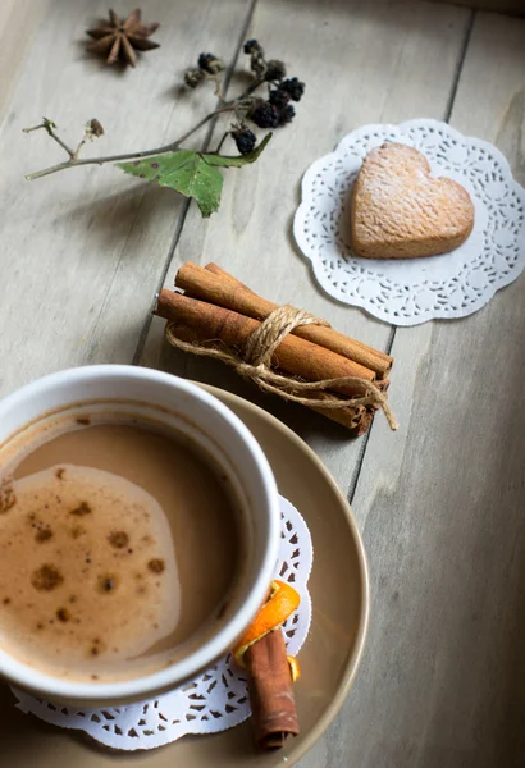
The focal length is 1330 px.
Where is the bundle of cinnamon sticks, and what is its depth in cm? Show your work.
Location: (296, 351)
Opposite edges: (165, 289), (383, 392)
Apparent size = sqrt((383 - 165)^2 + (392 - 289)^2) = 241 px
Actual size: about 8.5 cm
Distance = focal length * actual size / apparent size = 1330 * 8.5 / 241 = 46.9 cm
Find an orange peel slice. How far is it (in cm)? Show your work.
Location: (269, 618)
Opposite edges: (238, 664), (291, 586)
Apparent size = sqrt((291 - 238)^2 + (664 - 586)^2) = 94 px
Actual size: about 2.9 cm
Distance = focal length * actual size / apparent size = 1330 * 2.9 / 94 = 41.0 cm
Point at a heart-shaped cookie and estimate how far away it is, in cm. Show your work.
Location: (406, 208)
Opposite edges: (355, 183), (468, 234)
Apparent size = sqrt((468 - 355)^2 + (234 - 183)^2) = 124 px
Actual size: about 4.7 cm
Distance = focal length * actual size / apparent size = 1330 * 4.7 / 124 = 50.4 cm
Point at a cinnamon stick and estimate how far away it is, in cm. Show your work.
Location: (240, 333)
Opposite edges: (158, 300), (373, 379)
Apparent size = sqrt((373 - 158)^2 + (379 - 300)^2) = 229 px
Actual size: about 8.1 cm
Distance = focal length * actual size / apparent size = 1330 * 8.1 / 229 = 47.0 cm
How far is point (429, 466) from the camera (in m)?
0.485
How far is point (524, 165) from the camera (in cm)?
52.9
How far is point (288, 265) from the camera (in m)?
0.509
